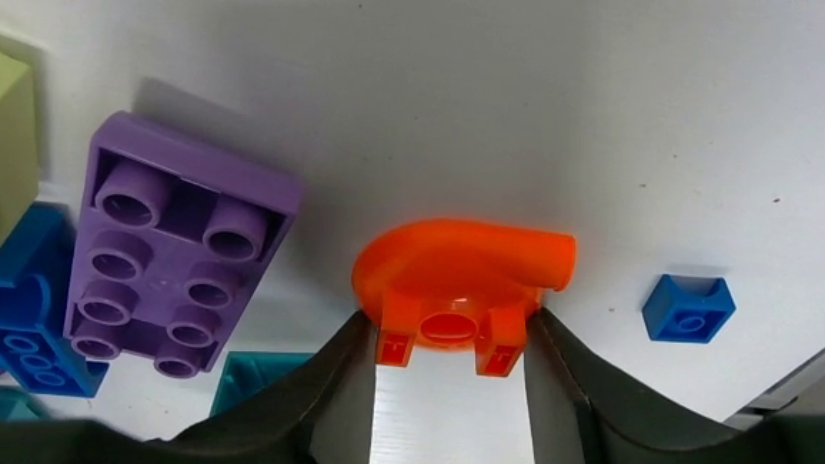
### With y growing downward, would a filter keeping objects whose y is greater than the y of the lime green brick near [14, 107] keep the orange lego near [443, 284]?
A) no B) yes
B)

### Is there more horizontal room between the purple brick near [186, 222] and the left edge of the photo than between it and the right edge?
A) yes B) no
B)

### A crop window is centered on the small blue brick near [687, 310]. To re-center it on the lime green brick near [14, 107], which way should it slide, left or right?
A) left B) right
A)

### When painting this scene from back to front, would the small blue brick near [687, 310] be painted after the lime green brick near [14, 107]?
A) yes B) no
B)

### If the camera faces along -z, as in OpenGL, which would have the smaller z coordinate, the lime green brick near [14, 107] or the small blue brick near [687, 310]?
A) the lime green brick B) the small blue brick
B)

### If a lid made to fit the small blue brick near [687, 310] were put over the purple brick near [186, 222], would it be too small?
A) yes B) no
A)

